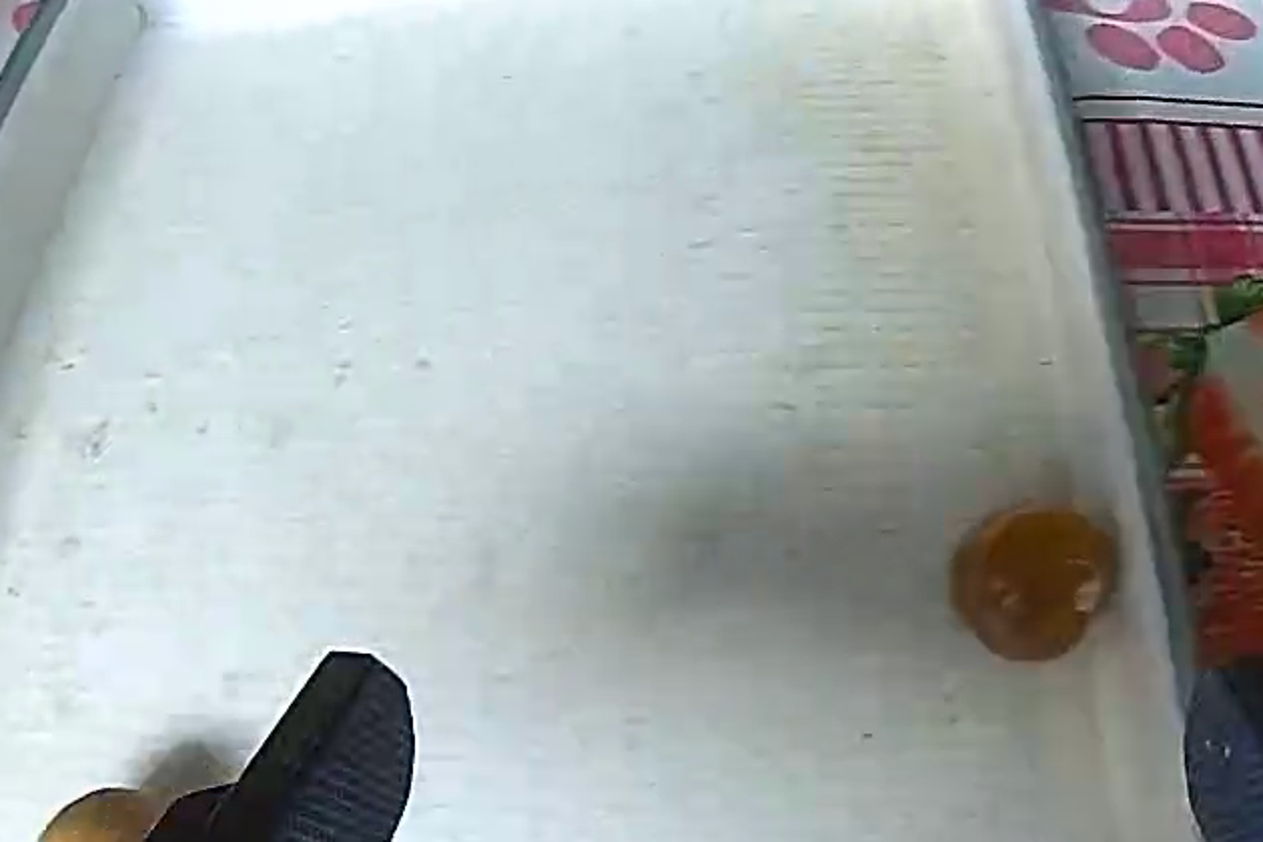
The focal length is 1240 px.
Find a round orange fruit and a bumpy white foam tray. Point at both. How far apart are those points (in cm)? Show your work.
Round orange fruit: at (1031, 580), depth ≈ 16.5 cm
Bumpy white foam tray: at (566, 255), depth ≈ 22.2 cm
Difference in the image plane ≈ 8.8 cm
Depth difference = 22.2 − 16.5 = 5.7 cm
Distance = √(difference in the image plane² + depth difference²) = √(8.8² + 5.7²) = 10.5 cm
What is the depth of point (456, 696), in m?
0.173
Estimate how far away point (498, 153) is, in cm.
23.8
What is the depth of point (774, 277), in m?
0.218
